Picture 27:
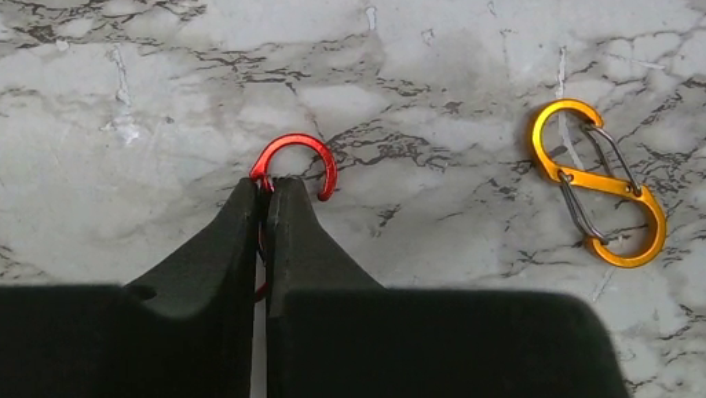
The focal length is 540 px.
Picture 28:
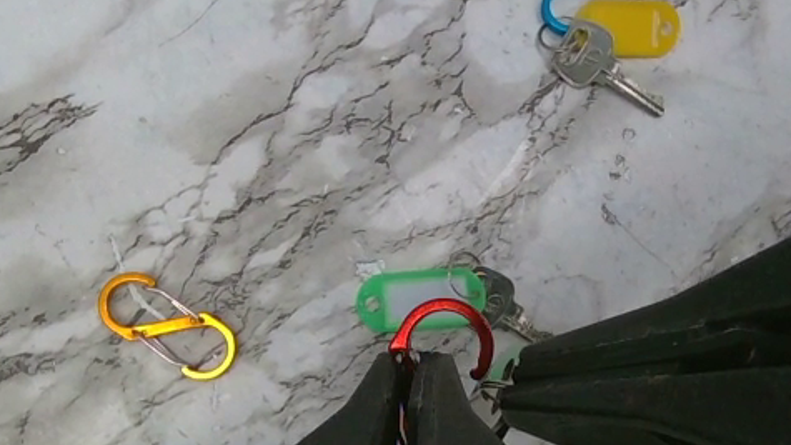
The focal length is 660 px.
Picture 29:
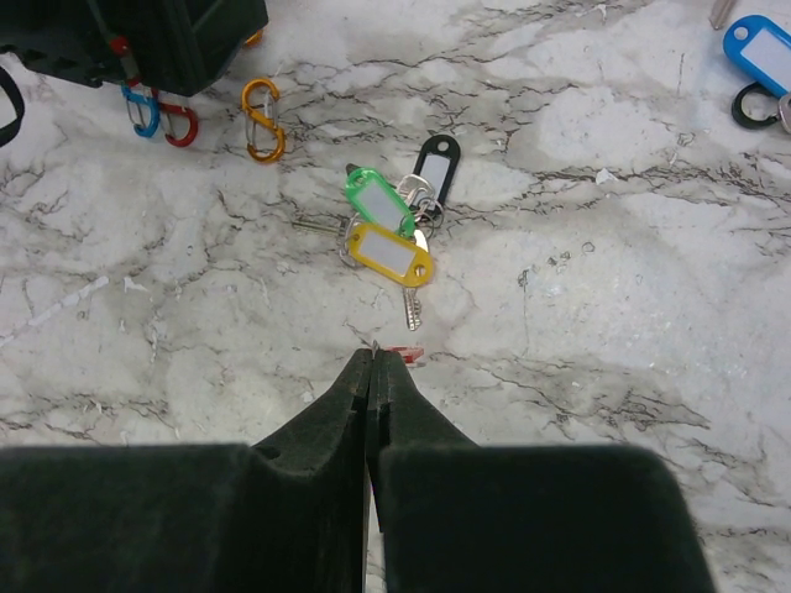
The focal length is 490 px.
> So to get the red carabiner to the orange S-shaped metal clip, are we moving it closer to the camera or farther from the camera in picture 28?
Farther.
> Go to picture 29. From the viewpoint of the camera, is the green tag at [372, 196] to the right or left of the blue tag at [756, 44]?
Left.
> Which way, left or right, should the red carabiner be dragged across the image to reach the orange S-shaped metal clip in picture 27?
Right.
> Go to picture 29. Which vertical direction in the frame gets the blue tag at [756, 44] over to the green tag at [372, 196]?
Down.
